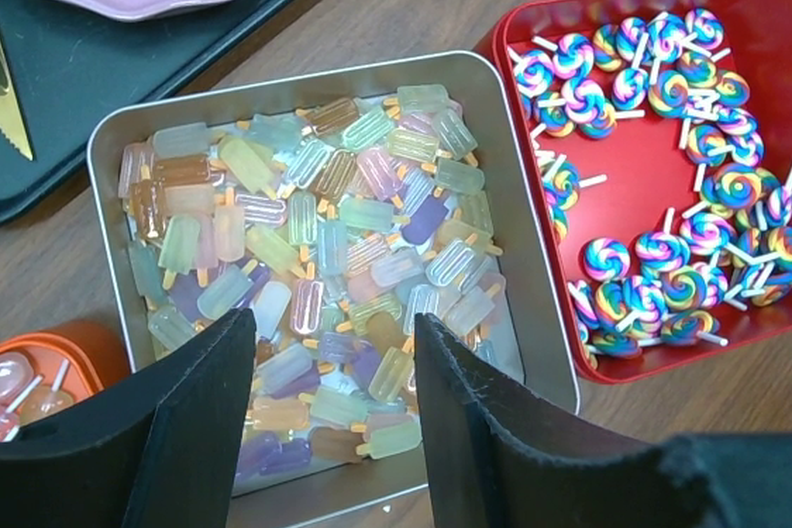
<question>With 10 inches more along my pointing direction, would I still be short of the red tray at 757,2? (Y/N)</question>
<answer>N</answer>
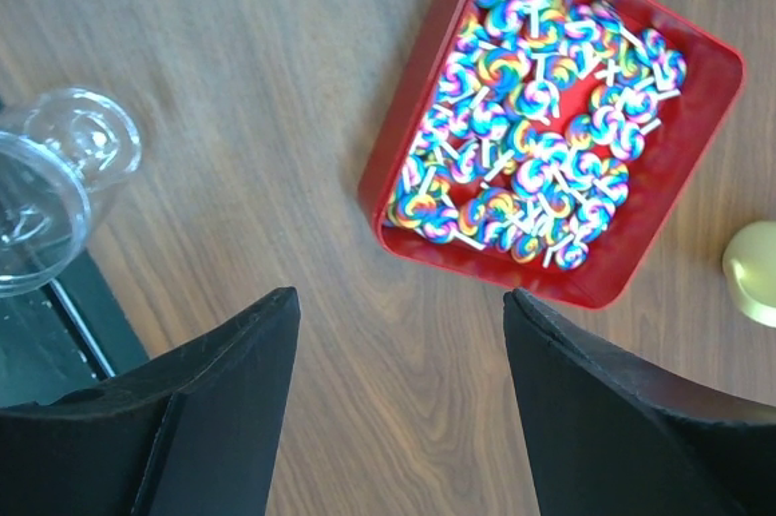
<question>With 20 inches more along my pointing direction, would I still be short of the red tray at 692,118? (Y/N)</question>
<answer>N</answer>
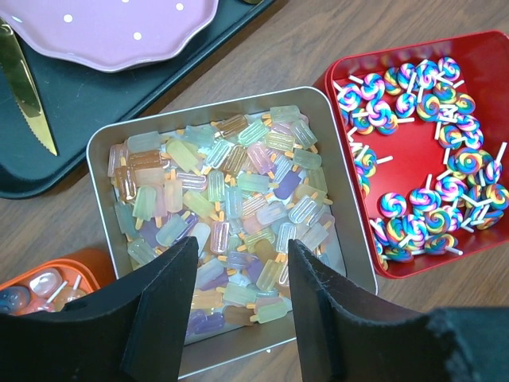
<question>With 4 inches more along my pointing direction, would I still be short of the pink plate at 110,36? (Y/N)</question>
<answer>Y</answer>
